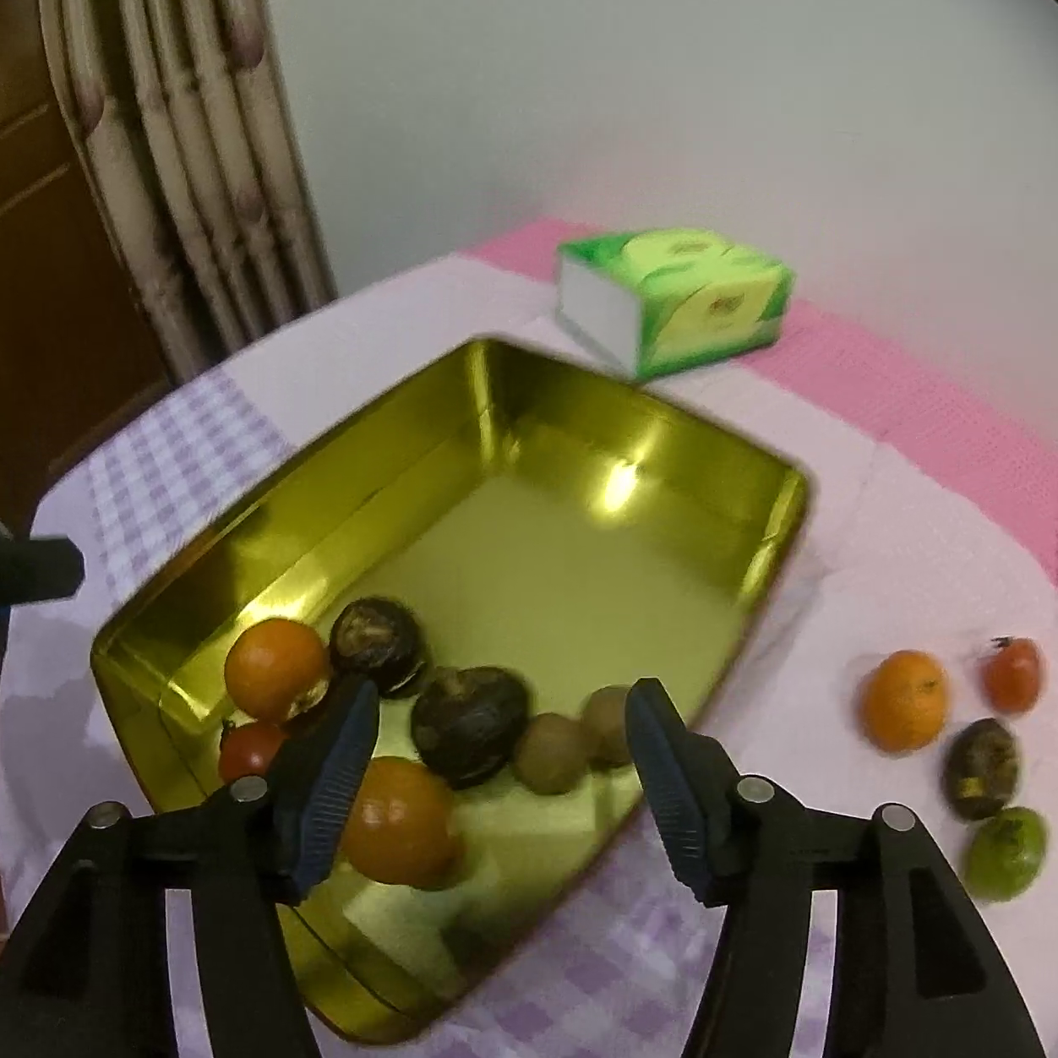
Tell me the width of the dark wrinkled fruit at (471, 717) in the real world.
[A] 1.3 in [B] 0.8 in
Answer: A
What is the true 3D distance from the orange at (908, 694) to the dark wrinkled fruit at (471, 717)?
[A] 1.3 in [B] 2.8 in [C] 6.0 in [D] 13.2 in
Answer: C
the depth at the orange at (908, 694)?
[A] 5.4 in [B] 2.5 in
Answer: A
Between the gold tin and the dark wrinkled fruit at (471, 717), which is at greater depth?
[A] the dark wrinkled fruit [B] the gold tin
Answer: B
